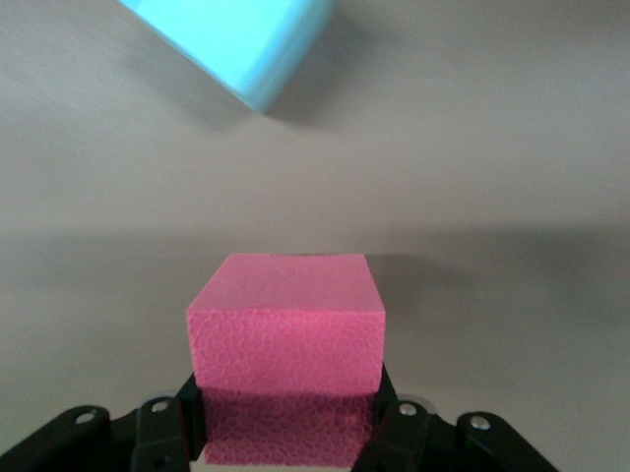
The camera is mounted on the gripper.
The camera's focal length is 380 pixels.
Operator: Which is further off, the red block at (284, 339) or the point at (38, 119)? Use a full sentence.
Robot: Depth comparison of the red block at (284, 339) and the point at (38, 119): the farther is the point at (38, 119).
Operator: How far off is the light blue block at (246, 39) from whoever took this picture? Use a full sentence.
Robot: The z-distance from the camera to the light blue block at (246, 39) is 140 millimeters.
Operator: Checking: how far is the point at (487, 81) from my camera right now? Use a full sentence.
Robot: Looking through the camera, the point at (487, 81) is about 199 millimeters away.
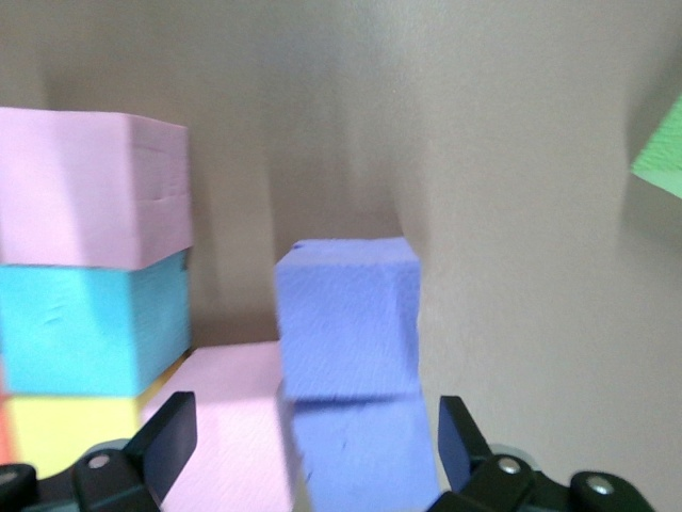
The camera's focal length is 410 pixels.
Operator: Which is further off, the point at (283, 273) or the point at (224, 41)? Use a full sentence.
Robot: Depth comparison of the point at (283, 273) and the point at (224, 41): the farther is the point at (224, 41).
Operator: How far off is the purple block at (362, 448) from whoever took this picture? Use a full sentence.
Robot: The z-distance from the camera to the purple block at (362, 448) is 177 millimeters.
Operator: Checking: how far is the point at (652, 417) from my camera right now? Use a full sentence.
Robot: Looking through the camera, the point at (652, 417) is about 241 millimeters away.
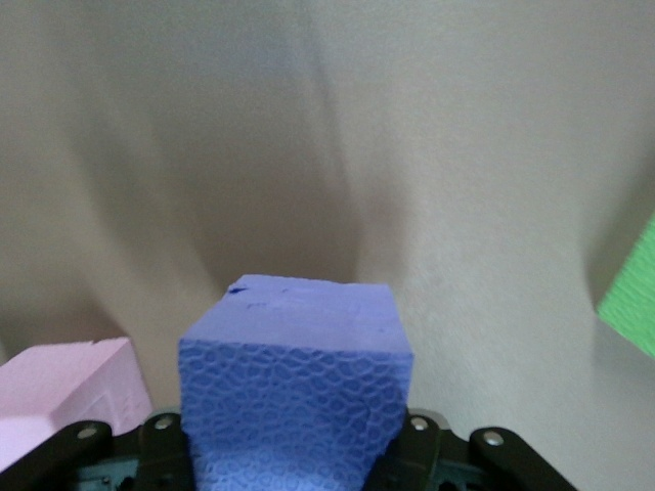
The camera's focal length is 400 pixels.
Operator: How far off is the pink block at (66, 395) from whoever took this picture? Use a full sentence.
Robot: The z-distance from the camera to the pink block at (66, 395) is 163 millimeters.
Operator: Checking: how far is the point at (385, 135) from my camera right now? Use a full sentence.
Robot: Looking through the camera, the point at (385, 135) is about 171 millimeters away.
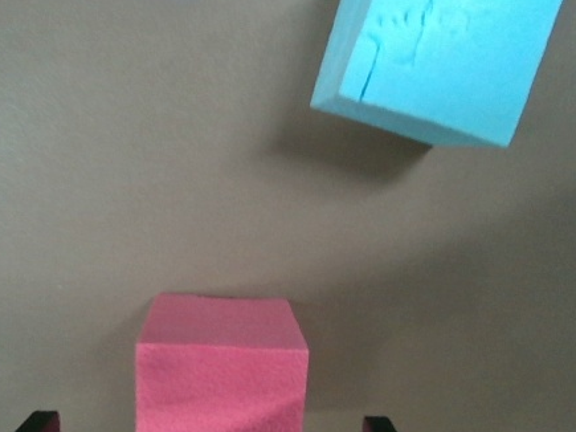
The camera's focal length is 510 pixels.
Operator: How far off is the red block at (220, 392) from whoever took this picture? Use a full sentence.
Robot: The z-distance from the camera to the red block at (220, 392) is 177 millimeters.
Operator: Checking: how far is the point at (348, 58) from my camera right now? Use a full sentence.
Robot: Looking through the camera, the point at (348, 58) is about 166 millimeters away.
